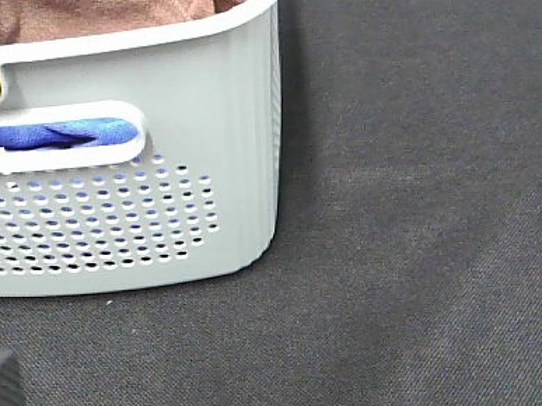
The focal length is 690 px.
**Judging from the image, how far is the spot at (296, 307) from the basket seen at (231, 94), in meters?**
approx. 0.155 meters

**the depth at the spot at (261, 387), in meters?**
approx. 0.386 meters

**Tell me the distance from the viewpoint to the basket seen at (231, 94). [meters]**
approx. 0.320 meters

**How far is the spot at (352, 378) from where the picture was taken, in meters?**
approx. 0.386 meters

